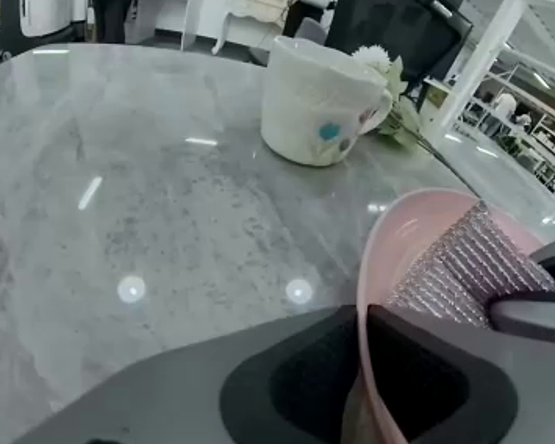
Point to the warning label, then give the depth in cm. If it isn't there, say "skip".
skip
Looking at this photo, what's the depth of pixel (474,177)?
It's roughly 27.7 cm from the lens.
which of the scrubber and pixel (493,52) does the camera see from farther away
If it isn't there, say "skip".
It would be pixel (493,52).
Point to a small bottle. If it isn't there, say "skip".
skip
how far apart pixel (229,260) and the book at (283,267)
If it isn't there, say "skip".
skip
How far does the camera sit from pixel (508,116)?
Roughly 187.5 cm from the viewpoint.
